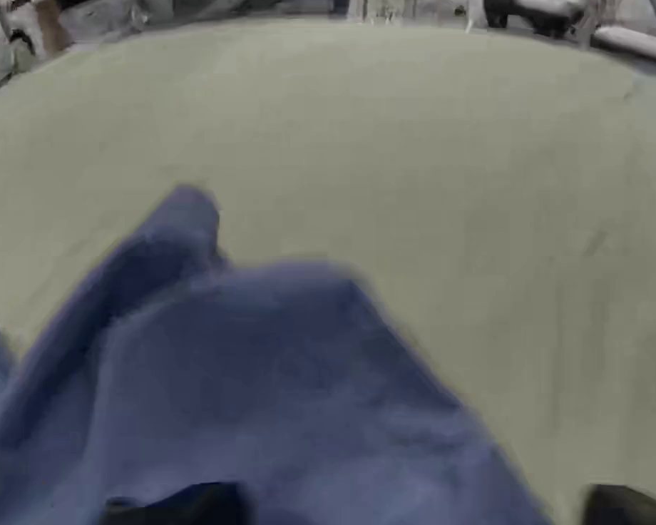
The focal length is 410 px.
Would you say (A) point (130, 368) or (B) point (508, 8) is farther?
(B) point (508, 8)

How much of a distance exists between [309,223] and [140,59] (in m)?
0.593

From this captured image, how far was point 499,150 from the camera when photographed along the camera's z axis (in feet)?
0.811

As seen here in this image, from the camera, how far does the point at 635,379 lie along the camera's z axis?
116mm

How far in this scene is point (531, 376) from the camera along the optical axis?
125mm

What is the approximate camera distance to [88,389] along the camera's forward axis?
0.131 m

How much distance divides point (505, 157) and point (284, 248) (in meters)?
0.155

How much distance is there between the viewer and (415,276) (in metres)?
0.168

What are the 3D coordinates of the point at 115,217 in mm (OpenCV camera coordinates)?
(-131, -29, 231)

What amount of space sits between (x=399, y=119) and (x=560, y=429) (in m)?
0.244

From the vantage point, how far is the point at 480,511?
86 millimetres

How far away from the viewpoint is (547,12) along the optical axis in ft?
7.777

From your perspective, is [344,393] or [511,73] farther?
[511,73]

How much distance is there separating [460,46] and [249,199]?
413 millimetres

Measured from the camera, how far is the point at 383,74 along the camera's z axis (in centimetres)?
38.0

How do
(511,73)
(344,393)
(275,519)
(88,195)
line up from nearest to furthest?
1. (275,519)
2. (344,393)
3. (88,195)
4. (511,73)

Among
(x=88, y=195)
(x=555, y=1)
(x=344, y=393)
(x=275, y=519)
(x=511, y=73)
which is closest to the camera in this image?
(x=275, y=519)

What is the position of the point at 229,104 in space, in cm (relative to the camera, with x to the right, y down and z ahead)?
(-9.2, -14.1, 34.8)

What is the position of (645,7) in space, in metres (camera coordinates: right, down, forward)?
(1.962, -1.813, 1.788)

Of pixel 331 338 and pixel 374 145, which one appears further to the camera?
pixel 374 145

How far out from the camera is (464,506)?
88 mm

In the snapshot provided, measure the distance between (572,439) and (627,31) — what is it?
8.781 feet

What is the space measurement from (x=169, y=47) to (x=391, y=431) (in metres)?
0.742
